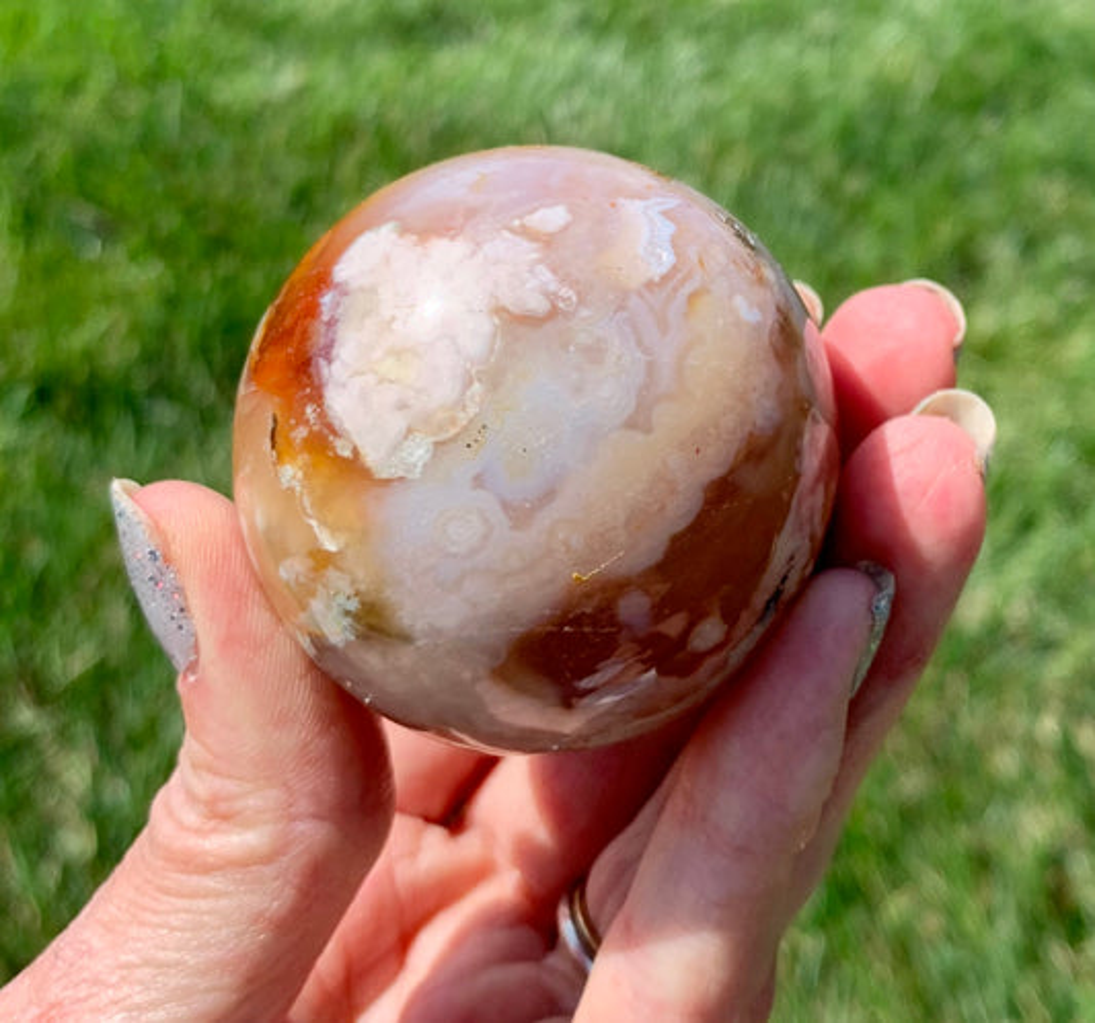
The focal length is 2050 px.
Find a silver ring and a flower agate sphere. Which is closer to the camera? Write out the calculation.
Silver ring: at (578, 925), depth ~ 22.7 cm
Flower agate sphere: at (535, 448), depth ~ 17.7 cm
Comparison: 17.7 < 22.7
Closer: flower agate sphere
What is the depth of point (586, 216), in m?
0.185
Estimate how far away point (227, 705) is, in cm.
19.3
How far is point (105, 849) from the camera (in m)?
0.258
